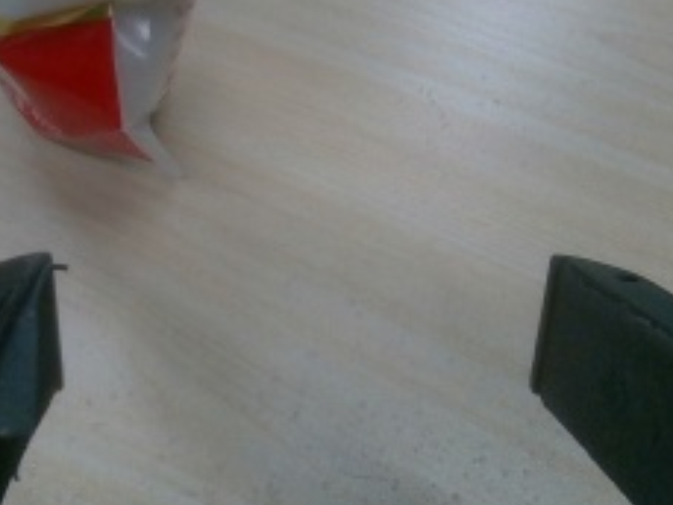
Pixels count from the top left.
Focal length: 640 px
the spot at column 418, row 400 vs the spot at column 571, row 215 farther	spot at column 571, row 215
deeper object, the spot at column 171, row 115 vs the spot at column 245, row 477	spot at column 171, row 115
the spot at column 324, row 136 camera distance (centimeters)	20
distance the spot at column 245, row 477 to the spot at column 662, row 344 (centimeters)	9
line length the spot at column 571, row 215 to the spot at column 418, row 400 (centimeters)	7
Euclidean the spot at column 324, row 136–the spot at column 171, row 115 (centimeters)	5
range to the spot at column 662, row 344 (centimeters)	8
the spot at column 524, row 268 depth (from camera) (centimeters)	17
